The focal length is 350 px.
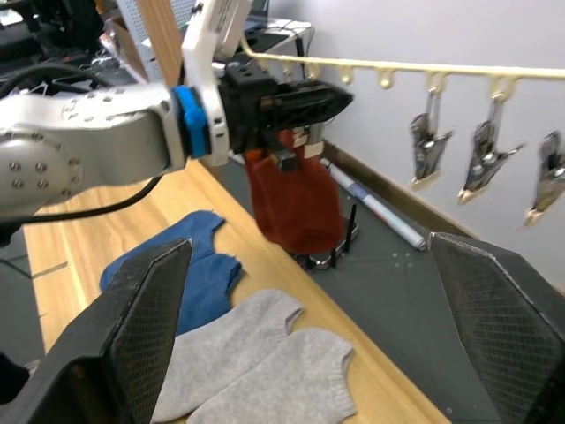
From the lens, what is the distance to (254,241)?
1.535 ft

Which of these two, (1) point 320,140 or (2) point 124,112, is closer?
(2) point 124,112

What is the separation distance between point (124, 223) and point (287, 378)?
348 millimetres

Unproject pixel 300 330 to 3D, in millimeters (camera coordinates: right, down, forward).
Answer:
(16, 128, 360)

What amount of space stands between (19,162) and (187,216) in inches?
12.74

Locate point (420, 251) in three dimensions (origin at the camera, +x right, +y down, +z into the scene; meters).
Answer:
(0.444, 0.144, 1.139)

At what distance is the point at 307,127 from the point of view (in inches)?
11.49

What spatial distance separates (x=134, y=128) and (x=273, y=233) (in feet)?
0.80

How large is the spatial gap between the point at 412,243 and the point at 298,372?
0.91 metres

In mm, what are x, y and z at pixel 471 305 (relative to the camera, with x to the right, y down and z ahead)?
(45, 23, 82)

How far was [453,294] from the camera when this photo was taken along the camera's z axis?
0.301 ft

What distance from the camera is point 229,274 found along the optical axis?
415 mm

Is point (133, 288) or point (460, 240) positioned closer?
point (133, 288)

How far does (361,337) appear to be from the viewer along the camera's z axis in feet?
1.17

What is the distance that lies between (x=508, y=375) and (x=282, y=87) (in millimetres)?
234

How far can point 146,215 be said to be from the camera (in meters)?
0.53

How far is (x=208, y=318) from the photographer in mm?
380

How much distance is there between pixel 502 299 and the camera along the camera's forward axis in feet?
0.23

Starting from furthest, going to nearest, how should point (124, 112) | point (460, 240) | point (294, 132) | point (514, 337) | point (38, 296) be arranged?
point (38, 296) → point (294, 132) → point (124, 112) → point (460, 240) → point (514, 337)

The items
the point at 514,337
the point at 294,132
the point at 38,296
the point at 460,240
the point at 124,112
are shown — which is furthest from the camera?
the point at 38,296

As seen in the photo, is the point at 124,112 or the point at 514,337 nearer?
the point at 514,337

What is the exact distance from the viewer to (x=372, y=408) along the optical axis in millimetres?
310

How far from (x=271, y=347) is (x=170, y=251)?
0.29m
